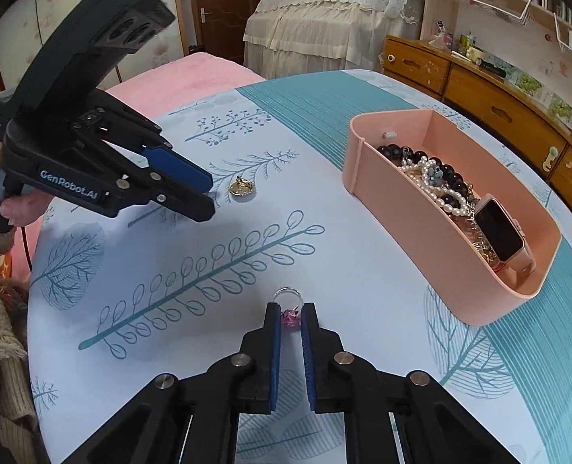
Query: Who's closer to the camera, the pink stone located at [289, 317] or the pink bed located at [180, 79]?
Result: The pink stone
Query: please estimate depth for the spot at [254, 341]
Measure in cm.
Result: Approx. 8.9 cm
Query: Distance of the spot at [291, 203] relative to the pink bed located at [180, 79] in cm?
Result: Approx. 115.6 cm
Query: What's the camera depth reading for the watch located at [499, 227] in cm?
Result: Approx. 12.0 cm
